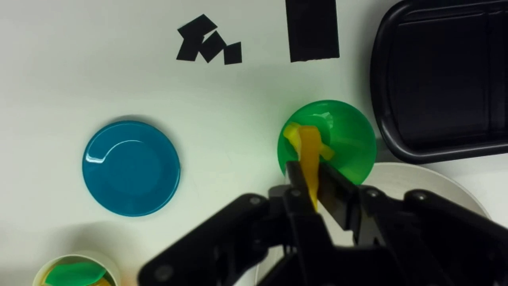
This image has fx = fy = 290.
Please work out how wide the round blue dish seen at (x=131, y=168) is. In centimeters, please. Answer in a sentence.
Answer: The width across the round blue dish seen at (x=131, y=168) works out to 9.8 cm.
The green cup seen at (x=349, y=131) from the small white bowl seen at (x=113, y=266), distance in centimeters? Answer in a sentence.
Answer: The segment joining the green cup seen at (x=349, y=131) and the small white bowl seen at (x=113, y=266) has a length of 26.4 cm.
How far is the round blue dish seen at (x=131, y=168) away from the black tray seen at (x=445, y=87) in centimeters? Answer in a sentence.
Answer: Between the round blue dish seen at (x=131, y=168) and the black tray seen at (x=445, y=87), the distance is 33.0 cm.
